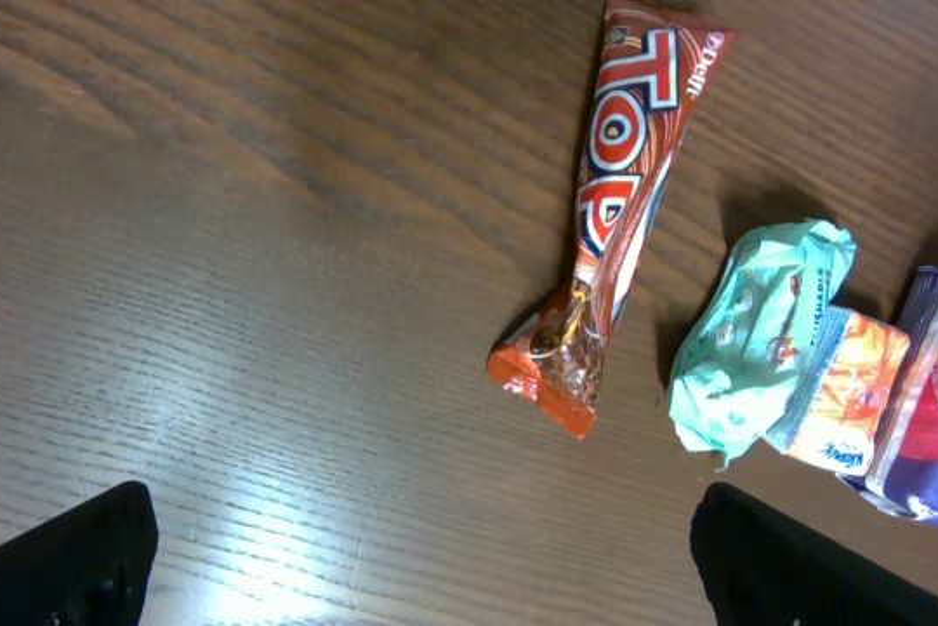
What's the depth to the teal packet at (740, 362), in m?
About 0.242 meters.
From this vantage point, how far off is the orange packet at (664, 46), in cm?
About 21.5 centimeters.
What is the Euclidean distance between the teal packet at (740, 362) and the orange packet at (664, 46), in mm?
About 134 millimeters.
